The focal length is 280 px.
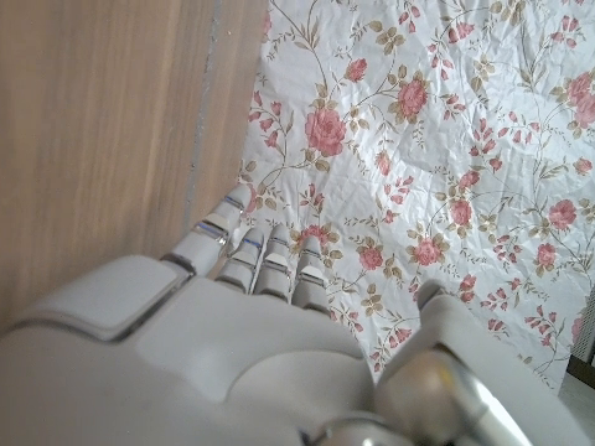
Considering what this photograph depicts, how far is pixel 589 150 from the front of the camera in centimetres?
57.0

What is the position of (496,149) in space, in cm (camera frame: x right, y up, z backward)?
(39.4, 13.4, -54.9)

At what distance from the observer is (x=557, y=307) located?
1.971 ft

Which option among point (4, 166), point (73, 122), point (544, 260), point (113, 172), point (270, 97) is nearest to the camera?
point (4, 166)

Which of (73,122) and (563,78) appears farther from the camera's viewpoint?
(563,78)

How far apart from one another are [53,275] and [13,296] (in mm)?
17

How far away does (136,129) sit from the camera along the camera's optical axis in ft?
0.506

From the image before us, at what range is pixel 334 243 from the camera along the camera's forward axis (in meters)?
0.553

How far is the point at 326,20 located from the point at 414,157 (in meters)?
0.284

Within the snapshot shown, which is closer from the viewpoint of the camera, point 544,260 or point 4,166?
point 4,166

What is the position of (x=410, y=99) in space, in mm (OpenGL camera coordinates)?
(216, 216, -531)

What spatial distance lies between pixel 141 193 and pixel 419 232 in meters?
0.518

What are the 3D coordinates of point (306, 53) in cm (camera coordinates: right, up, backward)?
(1.7, 28.1, -50.6)

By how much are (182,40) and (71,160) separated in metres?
0.119

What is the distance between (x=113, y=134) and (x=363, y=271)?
50.1 centimetres

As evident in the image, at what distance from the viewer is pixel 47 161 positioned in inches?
4.00

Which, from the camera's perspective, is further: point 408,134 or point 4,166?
point 408,134

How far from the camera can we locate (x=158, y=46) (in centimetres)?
16.0

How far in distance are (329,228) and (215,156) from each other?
28.7 cm

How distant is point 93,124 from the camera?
121 mm

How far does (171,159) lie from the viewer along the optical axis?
20.7cm

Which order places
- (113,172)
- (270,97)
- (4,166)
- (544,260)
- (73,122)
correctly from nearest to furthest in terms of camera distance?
(4,166), (73,122), (113,172), (270,97), (544,260)

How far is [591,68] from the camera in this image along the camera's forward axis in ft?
1.804
